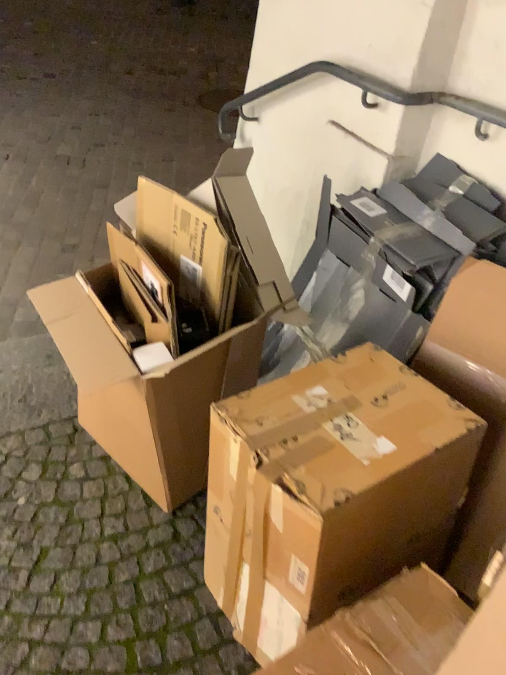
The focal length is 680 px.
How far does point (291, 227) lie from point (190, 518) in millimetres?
1121

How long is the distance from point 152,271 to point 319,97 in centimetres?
89

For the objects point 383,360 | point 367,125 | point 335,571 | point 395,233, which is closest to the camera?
point 335,571

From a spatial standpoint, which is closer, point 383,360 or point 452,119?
point 383,360

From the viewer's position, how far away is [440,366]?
5.00 feet

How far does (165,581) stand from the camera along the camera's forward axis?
1523 mm

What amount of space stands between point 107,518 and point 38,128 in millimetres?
3904

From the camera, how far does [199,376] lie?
1496 mm

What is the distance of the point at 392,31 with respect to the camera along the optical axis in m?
1.83

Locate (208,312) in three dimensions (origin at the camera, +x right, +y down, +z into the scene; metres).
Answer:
(-0.10, -0.05, 1.49)

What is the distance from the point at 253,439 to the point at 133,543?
594 millimetres

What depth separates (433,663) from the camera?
1041 mm

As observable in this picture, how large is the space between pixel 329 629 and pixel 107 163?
394 centimetres

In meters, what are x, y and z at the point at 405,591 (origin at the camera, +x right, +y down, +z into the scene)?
(0.26, 0.43, 1.16)

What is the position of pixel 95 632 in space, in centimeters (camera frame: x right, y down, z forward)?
(-33, 61, 141)

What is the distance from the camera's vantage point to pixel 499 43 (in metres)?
1.65

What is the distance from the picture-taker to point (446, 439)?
1.22 meters

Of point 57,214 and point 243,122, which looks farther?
point 57,214

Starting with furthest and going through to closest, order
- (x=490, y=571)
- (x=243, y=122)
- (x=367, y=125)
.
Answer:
(x=243, y=122)
(x=367, y=125)
(x=490, y=571)

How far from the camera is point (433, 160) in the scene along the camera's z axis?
1.84 meters

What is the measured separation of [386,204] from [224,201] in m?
0.47

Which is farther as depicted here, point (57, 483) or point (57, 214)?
point (57, 214)

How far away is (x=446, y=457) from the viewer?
121cm
